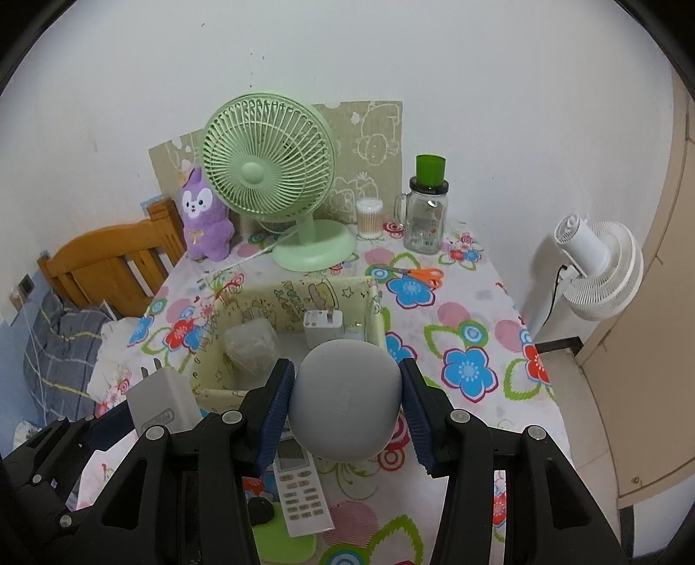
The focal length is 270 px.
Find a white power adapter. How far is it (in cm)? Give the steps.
Position in the image: (324, 326)
Opposite edges: (304, 330), (343, 325)
Apparent size = √((343 − 304)² + (330 − 325)²) = 39 px
Real size ≈ 4.6 cm
Distance = focal length × real size ÷ apparent size = 270 × 4.6 ÷ 39 = 31.8 cm
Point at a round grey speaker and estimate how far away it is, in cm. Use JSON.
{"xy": [346, 395], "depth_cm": 10.4}
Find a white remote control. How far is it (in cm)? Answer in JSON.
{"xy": [305, 509], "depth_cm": 19.4}
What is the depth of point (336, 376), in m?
0.108
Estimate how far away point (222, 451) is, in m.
0.060
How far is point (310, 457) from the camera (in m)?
0.241
